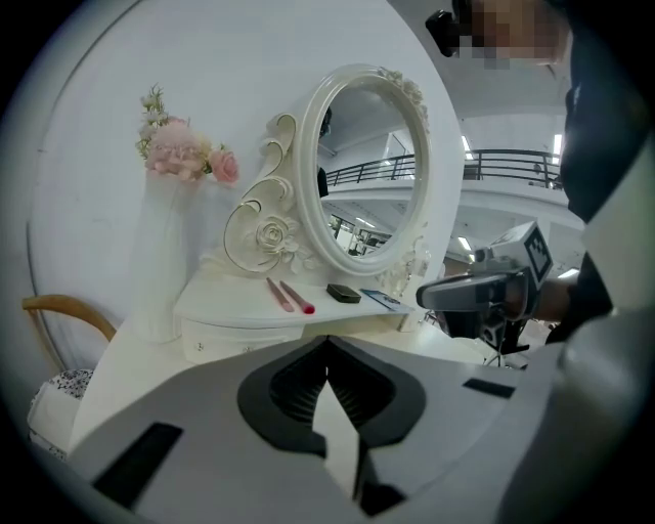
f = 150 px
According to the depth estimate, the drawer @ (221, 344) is 15.8 centimetres from the camera.
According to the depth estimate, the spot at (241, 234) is 25.5 centimetres from the camera.
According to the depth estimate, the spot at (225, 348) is 16.1 centimetres from the camera.
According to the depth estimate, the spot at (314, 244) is 33.4 centimetres from the camera.
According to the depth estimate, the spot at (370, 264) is 44.8 centimetres from the camera.
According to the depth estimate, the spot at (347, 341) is 9.8 centimetres from the camera.
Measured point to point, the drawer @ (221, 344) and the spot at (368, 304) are 32.6 centimetres apart.
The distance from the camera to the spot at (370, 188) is 389.9 centimetres.
